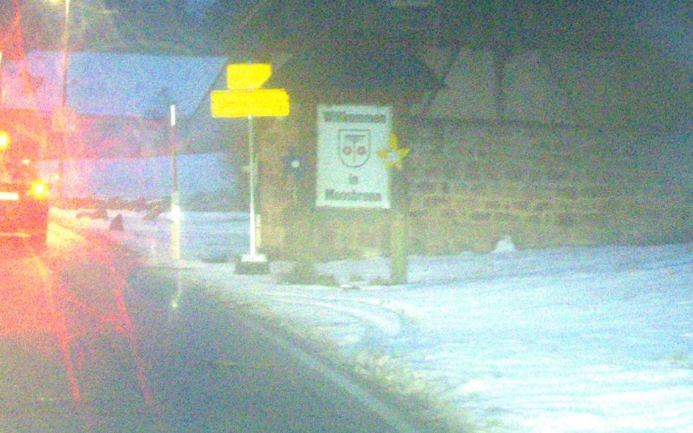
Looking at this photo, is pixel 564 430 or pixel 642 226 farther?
pixel 642 226

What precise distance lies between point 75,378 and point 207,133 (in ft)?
50.9

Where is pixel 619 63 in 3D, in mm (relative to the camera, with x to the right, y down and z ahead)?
(3952, -2207, 32925)

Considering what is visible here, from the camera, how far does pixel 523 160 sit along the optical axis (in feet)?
111

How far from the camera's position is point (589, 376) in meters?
14.8

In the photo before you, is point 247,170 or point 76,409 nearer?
point 76,409

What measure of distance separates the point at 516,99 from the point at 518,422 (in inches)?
842

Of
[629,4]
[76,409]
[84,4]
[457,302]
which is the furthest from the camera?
[629,4]

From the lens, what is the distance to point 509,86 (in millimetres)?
33947

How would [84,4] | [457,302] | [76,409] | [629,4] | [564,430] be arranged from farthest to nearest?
1. [629,4]
2. [84,4]
3. [457,302]
4. [76,409]
5. [564,430]

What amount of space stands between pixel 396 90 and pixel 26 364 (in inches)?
592

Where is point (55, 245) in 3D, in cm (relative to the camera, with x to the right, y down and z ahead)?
(-520, 50, 4047)

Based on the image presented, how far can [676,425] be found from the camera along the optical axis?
39.5 ft

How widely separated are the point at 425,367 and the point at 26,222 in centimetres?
2503

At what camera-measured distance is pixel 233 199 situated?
101ft

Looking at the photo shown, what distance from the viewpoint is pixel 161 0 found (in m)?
30.5

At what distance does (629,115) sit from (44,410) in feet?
67.0

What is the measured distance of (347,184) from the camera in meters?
27.0

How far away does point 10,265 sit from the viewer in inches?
1582

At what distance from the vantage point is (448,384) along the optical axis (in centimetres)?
1485

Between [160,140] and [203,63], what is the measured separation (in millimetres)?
1194

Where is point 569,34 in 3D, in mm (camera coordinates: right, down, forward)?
(3267, -2642, 33293)

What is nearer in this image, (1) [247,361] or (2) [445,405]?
(2) [445,405]
